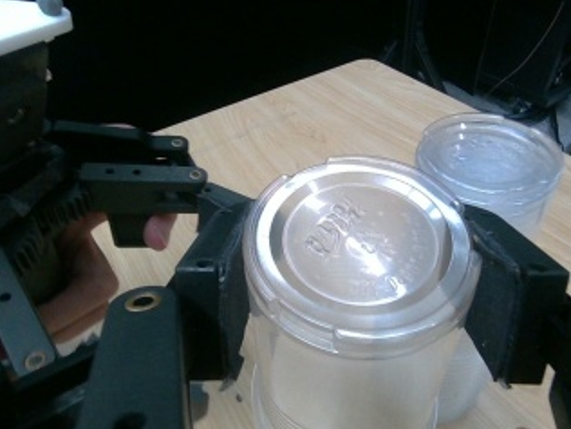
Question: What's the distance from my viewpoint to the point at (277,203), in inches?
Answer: 3.4

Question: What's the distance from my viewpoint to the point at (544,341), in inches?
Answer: 2.7

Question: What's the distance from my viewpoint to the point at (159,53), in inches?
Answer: 38.6

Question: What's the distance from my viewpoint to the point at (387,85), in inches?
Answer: 22.0

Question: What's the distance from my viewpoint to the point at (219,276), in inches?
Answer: 2.7

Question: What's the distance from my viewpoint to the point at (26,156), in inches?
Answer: 5.9

